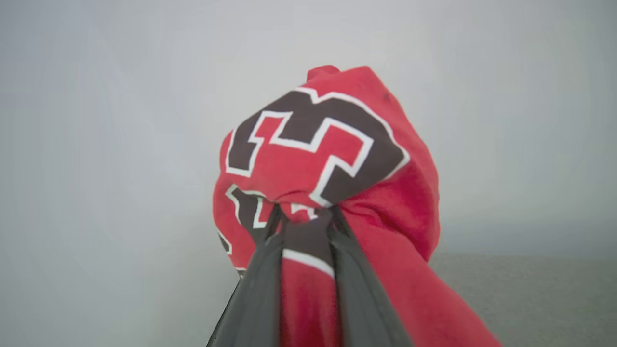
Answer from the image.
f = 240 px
Straight-line distance, the point at x=285, y=46 to the point at x=457, y=133? Report lengths in cm. Reply in plain English. 29.7 centimetres
How far is the point at x=527, y=303 away from the point at x=556, y=106? Report lengths in cm. Reply in plain English. About 25.7 centimetres, straight-line.
The point at x=257, y=36 and the point at x=497, y=284: distance? Report lengths in cm. Reply in plain English. Just about 51.3 centimetres.
Checking: how far is the point at x=285, y=46 from my camera right now? Report lengths in cm. Reply in plain English. Maybe 37.5 centimetres.
20 centimetres — is the point at x=556, y=106 closer than that to the camera? Reply YES or NO. NO
How far from the camera would you say the point at x=457, y=133 is? Report lengths in cm. Reply in plain English. Roughly 35.4 centimetres from the viewpoint.
Can you tell how far the point at x=527, y=303 is from the camera? Report lengths in cm. Reply in plain English. The camera is 29.1 centimetres from the point at x=527, y=303.
